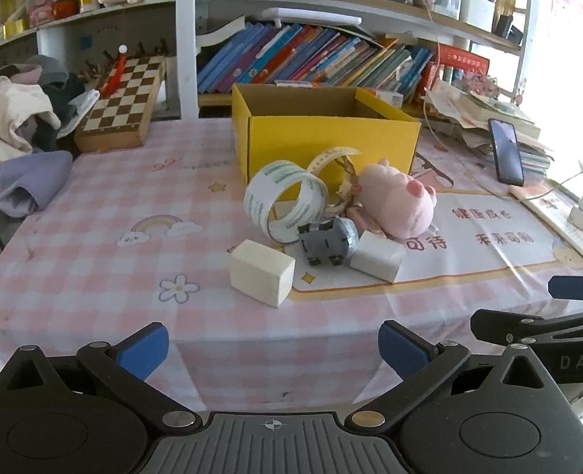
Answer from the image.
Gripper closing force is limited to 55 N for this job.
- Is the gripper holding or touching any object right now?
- No, the gripper's jaws are open and hold nothing.
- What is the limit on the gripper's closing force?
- 55 N
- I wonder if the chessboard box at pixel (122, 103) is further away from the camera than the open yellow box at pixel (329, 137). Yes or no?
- Yes.
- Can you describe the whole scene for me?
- An open gripper faces a table with a pale patterned cover, where a yellow box stands behind a pink plush toy, a roll of tape and a few small objects. A checkered board and some folded cloth are on the left, with a phone and a stack of papers and books on the right. A wooden shelf filled with books is in the background.
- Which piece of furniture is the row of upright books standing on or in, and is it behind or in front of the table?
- The books stand on a wooden shelf behind the table.
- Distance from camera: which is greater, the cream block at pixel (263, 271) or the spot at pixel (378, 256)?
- The spot at pixel (378, 256).
